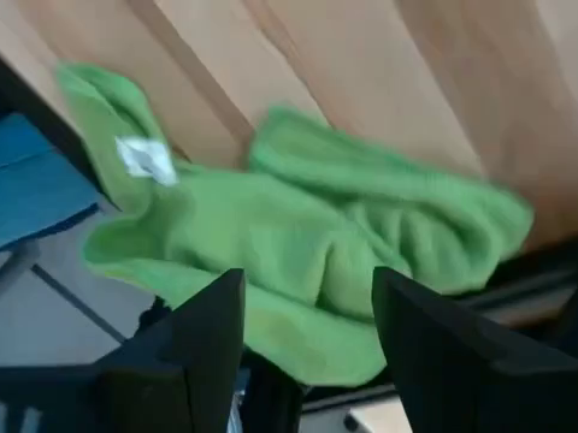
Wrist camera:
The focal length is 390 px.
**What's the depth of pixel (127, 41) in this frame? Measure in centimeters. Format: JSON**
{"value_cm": 19.2}

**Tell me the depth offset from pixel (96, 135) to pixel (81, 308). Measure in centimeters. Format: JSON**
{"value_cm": 117.4}

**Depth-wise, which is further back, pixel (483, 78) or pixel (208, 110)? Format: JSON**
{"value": "pixel (208, 110)"}

